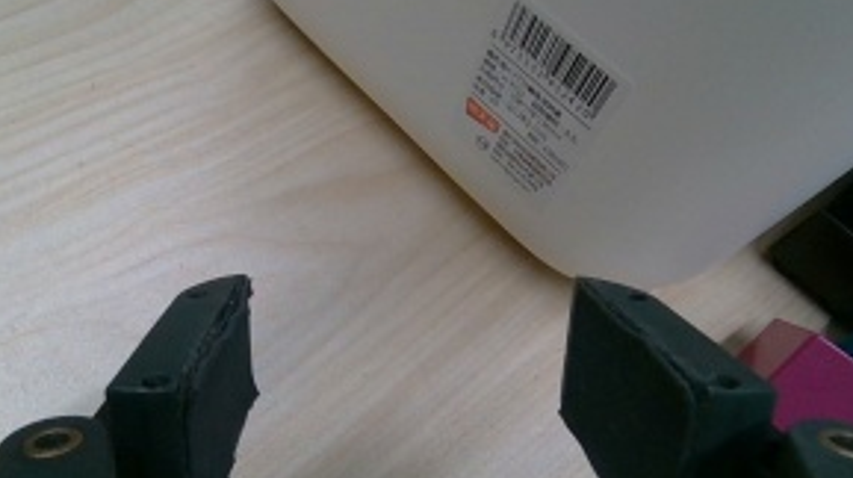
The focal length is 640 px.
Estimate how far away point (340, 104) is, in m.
0.18
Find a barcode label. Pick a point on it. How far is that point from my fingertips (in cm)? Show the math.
Where the fingertips would meet: at (411, 337), depth ≈ 11.4 cm
Barcode label: at (571, 69), depth ≈ 11.5 cm
Forward = object depth − fingertip depth = 11.5 − 11.4 = 0.1 cm
Right of the fingertips ≈ 2.9 cm
Down from the fingertips ≈ -4.8 cm
Total distance = √(forward² + right² + down²) = √(0.1² + 2.9² + (-4.8)²) = 5.6 cm
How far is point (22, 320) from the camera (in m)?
0.14
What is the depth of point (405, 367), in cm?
14.9
